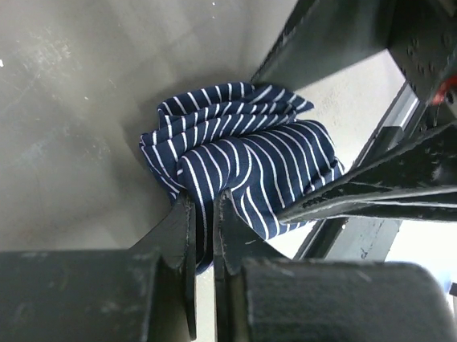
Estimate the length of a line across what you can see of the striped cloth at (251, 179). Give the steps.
Actual span ≈ 7.8 cm
Endpoints: (209, 87), (277, 235)
Span in pixels = √((277 - 209)² + (235 - 87)²) = 163 px
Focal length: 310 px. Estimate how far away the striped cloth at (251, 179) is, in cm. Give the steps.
Depth = focal length · actual span / span in pixels = 310 · 7.8 / 163 = 14.8 cm
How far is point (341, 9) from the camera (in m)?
0.130
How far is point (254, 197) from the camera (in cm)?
14.4
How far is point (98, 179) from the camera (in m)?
0.131
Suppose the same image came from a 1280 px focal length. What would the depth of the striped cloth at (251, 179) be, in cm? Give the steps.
Depth = focal length · actual span / span in pixels = 1280 · 7.8 / 163 = 61.3 cm
